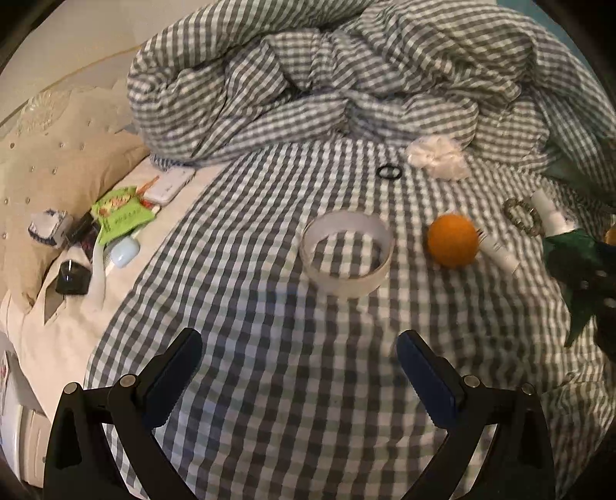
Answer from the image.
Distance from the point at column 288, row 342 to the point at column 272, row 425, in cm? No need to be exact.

7 cm

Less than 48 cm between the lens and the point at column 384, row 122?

yep

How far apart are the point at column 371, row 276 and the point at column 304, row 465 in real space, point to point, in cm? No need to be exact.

15 cm

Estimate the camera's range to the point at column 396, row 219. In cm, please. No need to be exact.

25 cm

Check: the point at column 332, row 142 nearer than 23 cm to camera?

nope

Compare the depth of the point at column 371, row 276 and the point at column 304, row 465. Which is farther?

the point at column 371, row 276

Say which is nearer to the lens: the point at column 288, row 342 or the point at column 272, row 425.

the point at column 272, row 425

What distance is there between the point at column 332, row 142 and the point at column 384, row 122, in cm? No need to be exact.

10 cm

